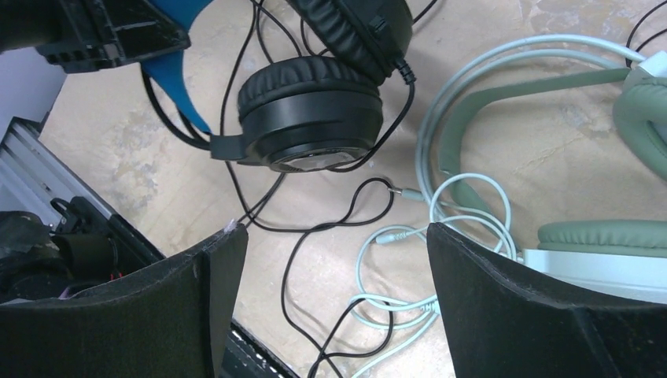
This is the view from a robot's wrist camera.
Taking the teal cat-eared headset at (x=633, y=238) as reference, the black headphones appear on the left side in the photo.
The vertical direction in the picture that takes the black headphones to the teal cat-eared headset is down.
